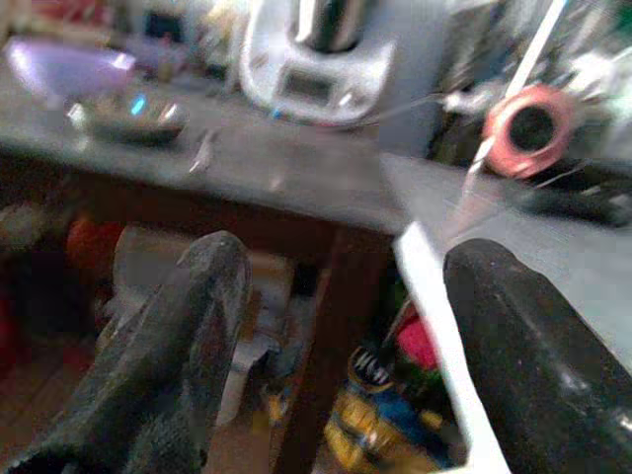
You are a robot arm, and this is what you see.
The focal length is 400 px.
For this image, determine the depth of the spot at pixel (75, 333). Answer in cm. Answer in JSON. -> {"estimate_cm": 101.8}
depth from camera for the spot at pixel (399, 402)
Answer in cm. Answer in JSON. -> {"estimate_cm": 89.1}
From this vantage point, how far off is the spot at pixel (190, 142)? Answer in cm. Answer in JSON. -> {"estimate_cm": 49.1}
